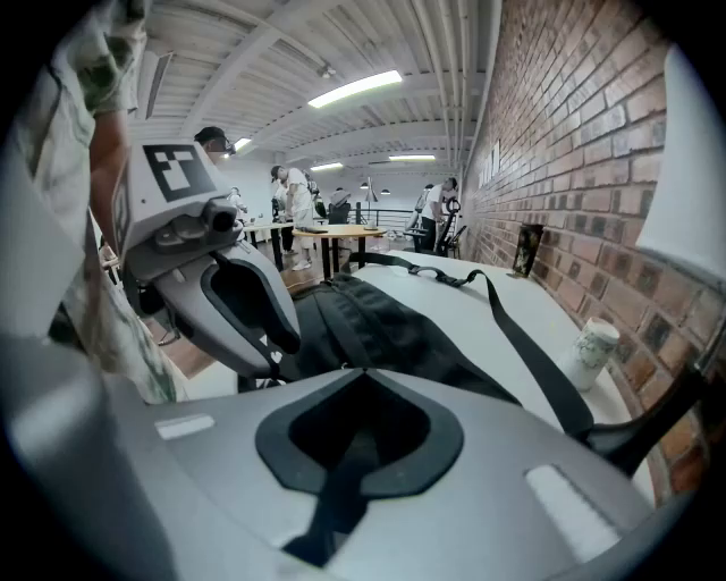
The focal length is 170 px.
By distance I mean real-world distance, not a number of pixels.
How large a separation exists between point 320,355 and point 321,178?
6018 mm

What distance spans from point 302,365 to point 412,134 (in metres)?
4.52

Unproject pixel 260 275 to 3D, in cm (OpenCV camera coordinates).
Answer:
(-9.3, -1.0, 13.8)

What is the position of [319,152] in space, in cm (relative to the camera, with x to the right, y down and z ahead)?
(-132.2, -384.9, 409.8)

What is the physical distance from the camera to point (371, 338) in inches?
7.27

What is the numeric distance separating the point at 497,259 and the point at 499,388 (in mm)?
1195

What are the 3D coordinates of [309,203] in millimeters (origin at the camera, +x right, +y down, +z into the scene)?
(-891, -1316, 2490)

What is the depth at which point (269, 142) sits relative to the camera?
11.222ft

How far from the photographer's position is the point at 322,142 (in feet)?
12.63

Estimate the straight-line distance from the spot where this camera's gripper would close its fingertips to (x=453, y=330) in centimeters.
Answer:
22.4

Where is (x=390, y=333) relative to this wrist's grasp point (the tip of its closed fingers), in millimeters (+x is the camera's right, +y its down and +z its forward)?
(36, 0, 85)

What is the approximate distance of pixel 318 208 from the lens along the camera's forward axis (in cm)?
268.1

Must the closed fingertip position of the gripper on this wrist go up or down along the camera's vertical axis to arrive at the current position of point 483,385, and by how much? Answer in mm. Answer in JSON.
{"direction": "down", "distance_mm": 28}

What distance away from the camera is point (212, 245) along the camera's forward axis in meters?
0.11

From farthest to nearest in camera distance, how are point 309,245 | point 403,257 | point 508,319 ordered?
point 309,245 > point 403,257 > point 508,319

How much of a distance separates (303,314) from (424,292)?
0.28 m

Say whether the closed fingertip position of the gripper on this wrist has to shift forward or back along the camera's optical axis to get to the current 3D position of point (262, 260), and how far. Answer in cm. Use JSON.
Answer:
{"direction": "forward", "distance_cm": 4.5}

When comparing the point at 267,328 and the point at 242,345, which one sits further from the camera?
the point at 267,328

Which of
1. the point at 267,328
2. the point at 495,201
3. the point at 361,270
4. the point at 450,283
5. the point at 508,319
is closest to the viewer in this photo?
the point at 267,328

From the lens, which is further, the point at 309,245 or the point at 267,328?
the point at 309,245

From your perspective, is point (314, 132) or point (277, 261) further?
point (314, 132)

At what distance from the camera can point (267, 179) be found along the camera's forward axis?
14.425 feet

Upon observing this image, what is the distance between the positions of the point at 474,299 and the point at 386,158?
16.902 ft

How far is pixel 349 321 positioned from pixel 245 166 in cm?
617.9

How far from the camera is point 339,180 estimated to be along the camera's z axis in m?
4.78

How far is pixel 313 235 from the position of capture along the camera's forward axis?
1343 mm

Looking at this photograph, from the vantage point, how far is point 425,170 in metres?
4.06
